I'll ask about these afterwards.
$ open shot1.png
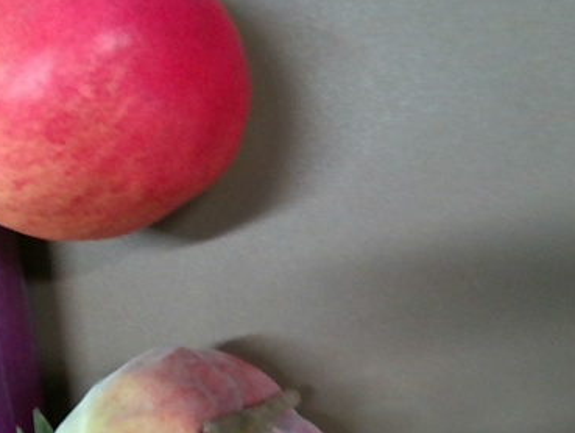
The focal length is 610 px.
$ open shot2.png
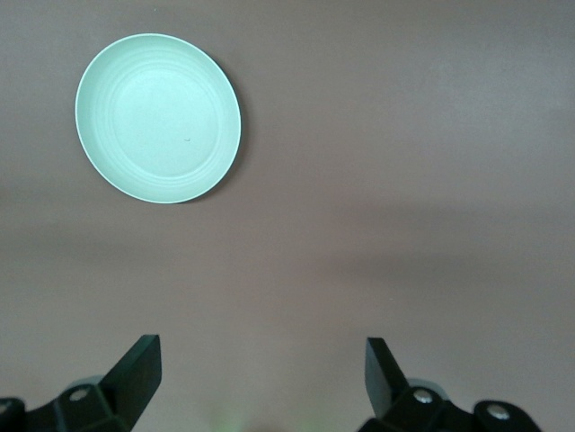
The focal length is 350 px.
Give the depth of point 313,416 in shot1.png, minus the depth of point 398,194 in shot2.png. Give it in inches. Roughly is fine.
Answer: -14 in
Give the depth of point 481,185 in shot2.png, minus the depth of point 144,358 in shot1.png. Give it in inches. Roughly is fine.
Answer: 15 in
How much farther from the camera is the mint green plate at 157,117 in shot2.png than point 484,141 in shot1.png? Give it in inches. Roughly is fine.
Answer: 13 in
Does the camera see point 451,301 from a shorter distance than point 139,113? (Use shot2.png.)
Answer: no
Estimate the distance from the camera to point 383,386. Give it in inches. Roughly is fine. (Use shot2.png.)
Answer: approximately 5 in
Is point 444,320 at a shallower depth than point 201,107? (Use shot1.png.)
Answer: no
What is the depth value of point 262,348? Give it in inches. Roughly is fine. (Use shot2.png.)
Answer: approximately 24 in
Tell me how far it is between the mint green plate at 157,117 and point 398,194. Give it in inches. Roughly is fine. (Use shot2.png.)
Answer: approximately 15 in
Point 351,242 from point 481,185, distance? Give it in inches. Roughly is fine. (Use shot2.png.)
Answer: approximately 9 in
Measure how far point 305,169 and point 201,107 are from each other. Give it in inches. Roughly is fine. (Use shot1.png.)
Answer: approximately 2 in
